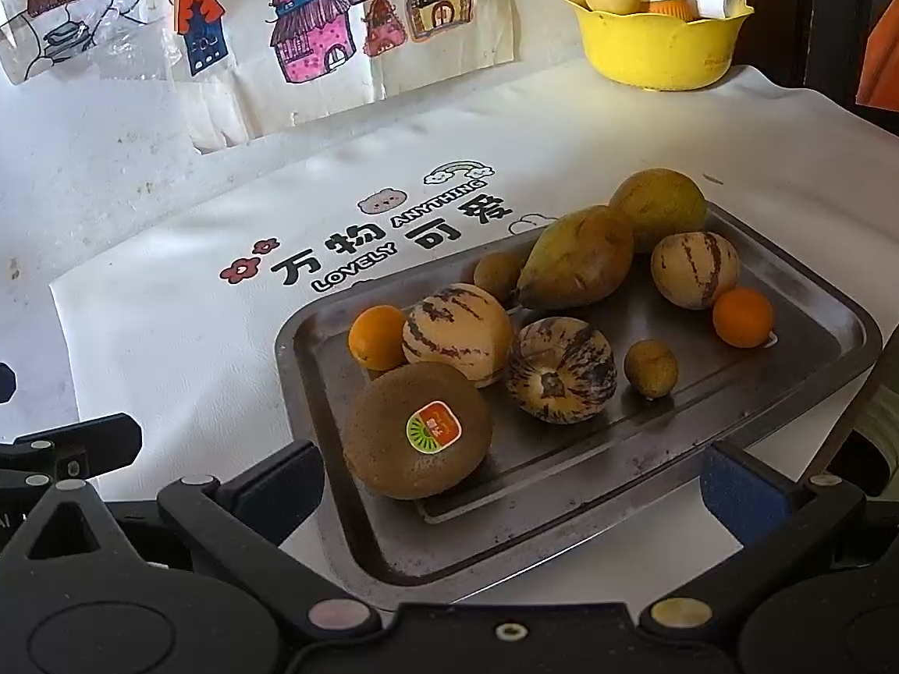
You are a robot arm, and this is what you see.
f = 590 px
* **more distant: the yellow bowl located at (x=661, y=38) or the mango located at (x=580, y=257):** the yellow bowl
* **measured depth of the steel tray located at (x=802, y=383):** 10.9 inches
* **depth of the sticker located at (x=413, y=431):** 8.7 inches
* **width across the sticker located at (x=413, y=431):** 0.9 inches
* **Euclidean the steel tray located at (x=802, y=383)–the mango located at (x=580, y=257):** 5.4 inches
